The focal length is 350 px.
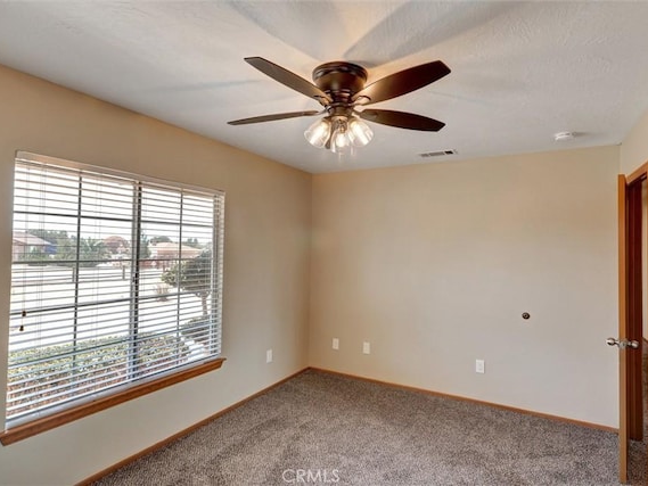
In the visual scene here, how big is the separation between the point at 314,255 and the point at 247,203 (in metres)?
1.20

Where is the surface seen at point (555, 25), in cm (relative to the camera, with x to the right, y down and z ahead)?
(91, -85, 134)

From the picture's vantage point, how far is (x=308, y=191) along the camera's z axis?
4.21 meters

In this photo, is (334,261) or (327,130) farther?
(334,261)

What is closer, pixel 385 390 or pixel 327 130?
pixel 327 130

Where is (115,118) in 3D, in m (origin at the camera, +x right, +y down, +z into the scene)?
(-1.35, -0.80, 2.35)

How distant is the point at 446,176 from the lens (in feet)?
11.5

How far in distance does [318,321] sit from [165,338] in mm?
1913

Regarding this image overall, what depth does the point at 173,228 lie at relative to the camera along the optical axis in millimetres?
2748

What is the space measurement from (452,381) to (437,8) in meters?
3.23

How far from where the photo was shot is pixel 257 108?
2.27 meters

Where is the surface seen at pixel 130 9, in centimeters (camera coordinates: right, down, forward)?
(-72, -88, 136)

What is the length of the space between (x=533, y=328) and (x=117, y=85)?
362 cm

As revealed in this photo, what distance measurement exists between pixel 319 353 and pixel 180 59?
338 centimetres

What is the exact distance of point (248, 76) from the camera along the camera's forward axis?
6.07 feet

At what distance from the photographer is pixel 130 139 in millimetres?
2436

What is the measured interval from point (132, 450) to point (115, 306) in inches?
38.8

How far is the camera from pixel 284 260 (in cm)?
385

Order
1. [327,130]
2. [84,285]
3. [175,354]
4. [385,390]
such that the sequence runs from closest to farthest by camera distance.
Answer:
1. [327,130]
2. [84,285]
3. [175,354]
4. [385,390]

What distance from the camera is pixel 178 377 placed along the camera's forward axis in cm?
272

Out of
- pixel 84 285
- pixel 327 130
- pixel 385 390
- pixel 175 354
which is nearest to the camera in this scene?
pixel 327 130

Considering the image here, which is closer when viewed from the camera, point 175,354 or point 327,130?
point 327,130

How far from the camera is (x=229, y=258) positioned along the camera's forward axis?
3.19 m
